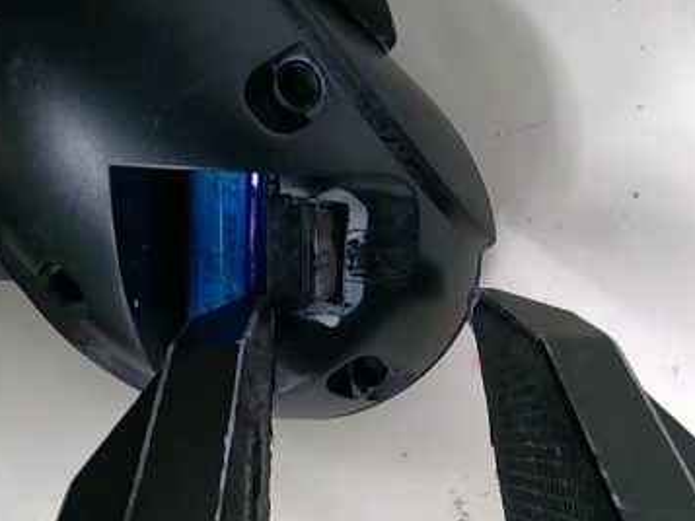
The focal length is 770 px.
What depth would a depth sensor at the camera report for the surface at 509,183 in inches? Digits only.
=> 4.7
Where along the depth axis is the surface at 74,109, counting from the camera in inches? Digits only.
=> 3.7
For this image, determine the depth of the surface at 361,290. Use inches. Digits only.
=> 4.3
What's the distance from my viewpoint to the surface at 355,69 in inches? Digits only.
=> 3.9
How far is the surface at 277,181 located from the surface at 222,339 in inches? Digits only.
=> 1.0
